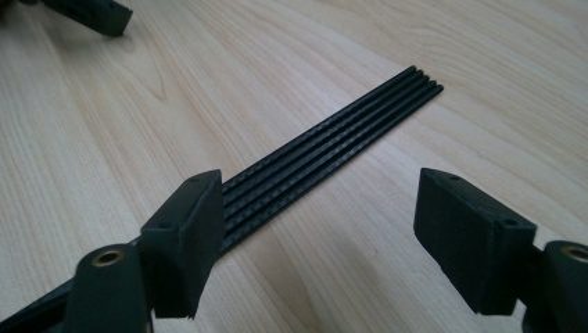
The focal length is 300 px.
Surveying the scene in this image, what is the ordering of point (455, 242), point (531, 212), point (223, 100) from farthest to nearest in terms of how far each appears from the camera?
point (223, 100) > point (531, 212) > point (455, 242)

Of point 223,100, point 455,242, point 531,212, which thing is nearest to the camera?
point 455,242

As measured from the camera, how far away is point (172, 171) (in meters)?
0.150

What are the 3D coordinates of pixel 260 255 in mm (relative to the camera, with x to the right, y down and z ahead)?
(-14, 39, 130)

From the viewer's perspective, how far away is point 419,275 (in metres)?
0.125

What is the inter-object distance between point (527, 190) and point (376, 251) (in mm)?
78

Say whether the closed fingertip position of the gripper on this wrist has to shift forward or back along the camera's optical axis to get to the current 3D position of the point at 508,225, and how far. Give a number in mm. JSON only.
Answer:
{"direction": "back", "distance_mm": 49}

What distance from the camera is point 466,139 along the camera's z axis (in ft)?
0.501

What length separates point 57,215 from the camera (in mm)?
141

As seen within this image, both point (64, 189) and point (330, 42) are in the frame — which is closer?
point (64, 189)

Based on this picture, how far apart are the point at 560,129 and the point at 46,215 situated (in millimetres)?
257

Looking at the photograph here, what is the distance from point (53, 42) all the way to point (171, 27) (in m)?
0.076

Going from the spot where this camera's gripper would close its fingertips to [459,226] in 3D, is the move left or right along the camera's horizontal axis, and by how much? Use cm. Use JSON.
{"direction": "right", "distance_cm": 3.2}

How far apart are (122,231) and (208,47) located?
0.389 ft

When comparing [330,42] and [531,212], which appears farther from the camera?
[330,42]

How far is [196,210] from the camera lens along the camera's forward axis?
0.071m

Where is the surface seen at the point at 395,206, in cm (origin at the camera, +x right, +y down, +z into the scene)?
(4.7, 1.8, 13.8)

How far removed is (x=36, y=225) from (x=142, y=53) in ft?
0.369

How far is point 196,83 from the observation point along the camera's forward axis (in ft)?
0.575

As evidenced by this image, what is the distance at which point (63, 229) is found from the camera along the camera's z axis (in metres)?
0.138

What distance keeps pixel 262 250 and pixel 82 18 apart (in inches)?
6.88

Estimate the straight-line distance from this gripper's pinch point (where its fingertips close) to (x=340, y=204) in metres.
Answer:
0.032

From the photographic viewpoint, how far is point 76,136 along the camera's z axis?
161mm

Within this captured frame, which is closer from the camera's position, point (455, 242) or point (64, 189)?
point (455, 242)

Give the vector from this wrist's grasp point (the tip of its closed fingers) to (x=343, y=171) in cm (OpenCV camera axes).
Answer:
(1.5, -0.4, 3.5)

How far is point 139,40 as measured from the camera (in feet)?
0.634

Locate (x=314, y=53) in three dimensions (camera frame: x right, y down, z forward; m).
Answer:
(0.013, -0.069, 0.183)
